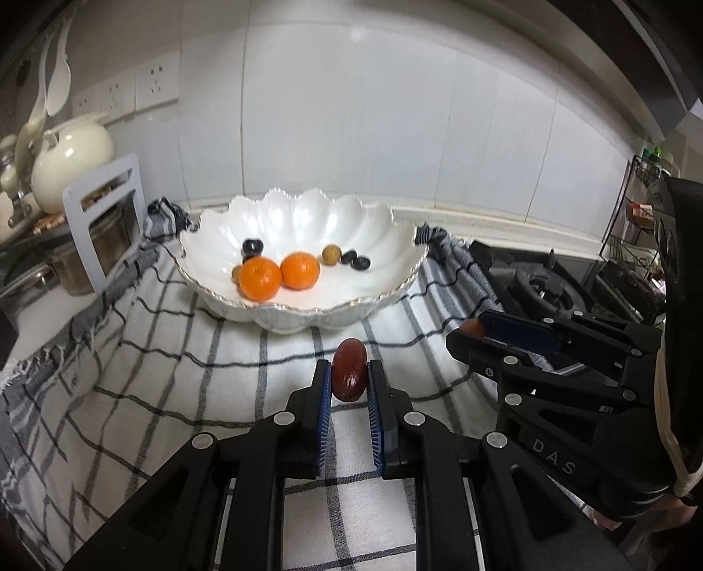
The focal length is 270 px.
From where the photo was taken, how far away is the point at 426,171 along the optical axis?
16.64 inches

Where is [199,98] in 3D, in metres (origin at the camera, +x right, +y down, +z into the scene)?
(-0.228, -0.306, 0.282)

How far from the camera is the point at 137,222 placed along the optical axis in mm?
337

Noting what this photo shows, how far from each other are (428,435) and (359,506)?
0.127 m

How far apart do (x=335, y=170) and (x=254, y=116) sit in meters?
0.161

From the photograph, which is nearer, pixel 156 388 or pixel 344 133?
pixel 156 388

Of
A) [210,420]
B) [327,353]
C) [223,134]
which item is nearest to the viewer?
[210,420]

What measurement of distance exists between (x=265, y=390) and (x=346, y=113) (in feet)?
1.284

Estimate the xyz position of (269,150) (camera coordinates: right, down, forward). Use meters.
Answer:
(-0.123, -0.232, 0.366)

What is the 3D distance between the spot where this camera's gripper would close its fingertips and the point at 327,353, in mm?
120

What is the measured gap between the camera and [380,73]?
0.996 feet

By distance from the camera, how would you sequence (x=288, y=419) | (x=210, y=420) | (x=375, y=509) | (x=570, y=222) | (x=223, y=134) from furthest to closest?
(x=570, y=222)
(x=223, y=134)
(x=210, y=420)
(x=375, y=509)
(x=288, y=419)

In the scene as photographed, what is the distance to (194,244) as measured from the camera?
0.904 ft

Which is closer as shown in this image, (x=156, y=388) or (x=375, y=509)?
(x=375, y=509)

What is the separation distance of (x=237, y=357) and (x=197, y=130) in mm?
357

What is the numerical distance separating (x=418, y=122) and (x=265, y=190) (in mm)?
278

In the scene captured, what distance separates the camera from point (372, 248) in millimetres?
370

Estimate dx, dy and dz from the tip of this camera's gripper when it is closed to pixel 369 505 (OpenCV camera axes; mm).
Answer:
(15, 106, 13)

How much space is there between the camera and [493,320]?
15.2cm

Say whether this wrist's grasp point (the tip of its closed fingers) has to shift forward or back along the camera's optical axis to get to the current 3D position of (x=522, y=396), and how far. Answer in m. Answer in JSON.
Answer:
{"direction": "back", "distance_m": 0.048}

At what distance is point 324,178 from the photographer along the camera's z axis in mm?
412

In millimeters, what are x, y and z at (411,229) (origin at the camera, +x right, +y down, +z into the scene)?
(80, -85, 324)

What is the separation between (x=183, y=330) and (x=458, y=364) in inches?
11.20

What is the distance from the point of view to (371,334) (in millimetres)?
268

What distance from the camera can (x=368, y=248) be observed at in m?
0.374

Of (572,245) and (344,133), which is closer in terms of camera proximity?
(344,133)

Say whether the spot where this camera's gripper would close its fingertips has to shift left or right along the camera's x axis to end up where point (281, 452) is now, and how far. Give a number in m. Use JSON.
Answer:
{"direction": "left", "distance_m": 0.019}
